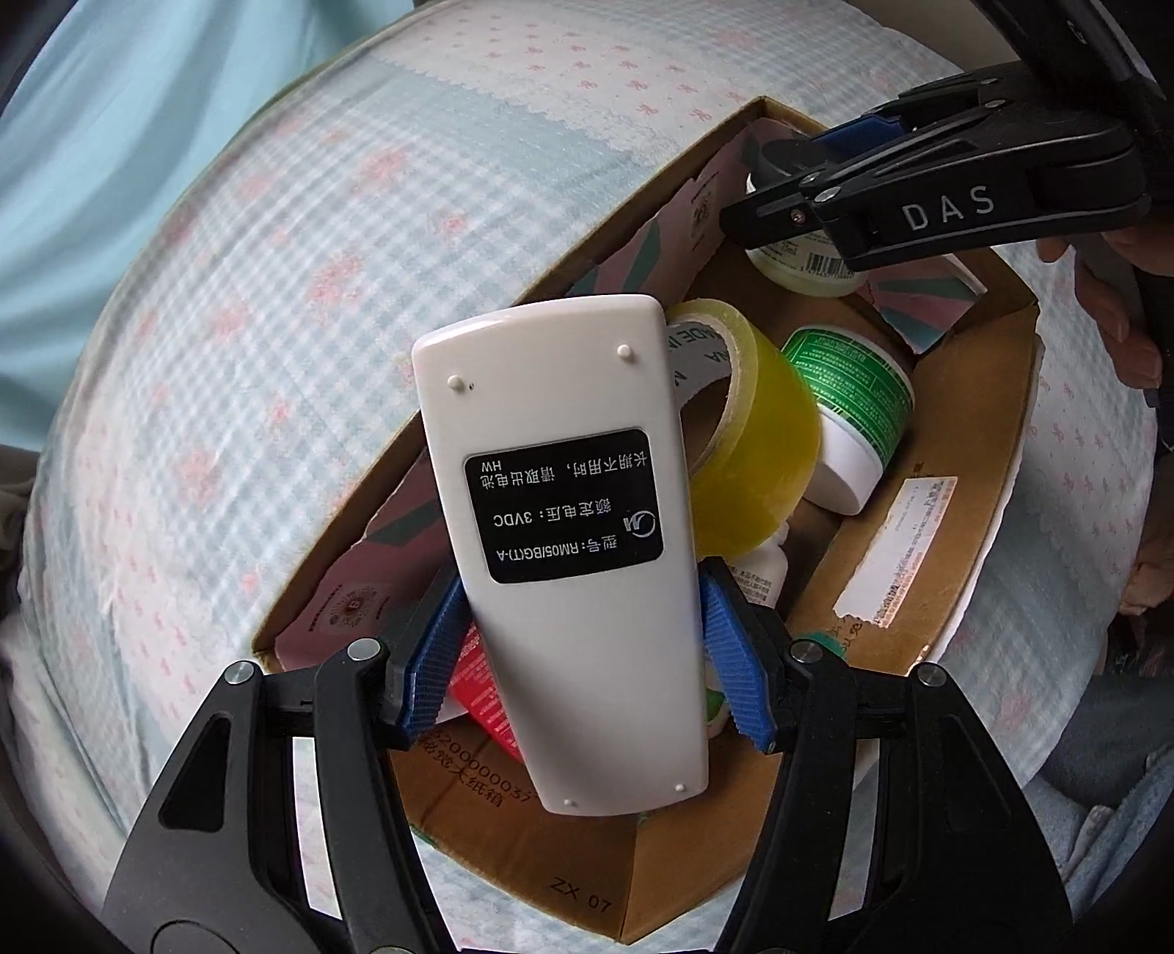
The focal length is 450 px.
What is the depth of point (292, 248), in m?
0.26
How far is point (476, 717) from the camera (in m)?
0.15
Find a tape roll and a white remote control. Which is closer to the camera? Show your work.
Tape roll: at (748, 481), depth ≈ 13.1 cm
White remote control: at (548, 405), depth ≈ 9.3 cm
Comparison: 9.3 < 13.1
Closer to the camera: white remote control
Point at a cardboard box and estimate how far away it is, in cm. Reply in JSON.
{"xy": [467, 813], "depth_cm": 11.4}
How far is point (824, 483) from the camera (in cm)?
16.4
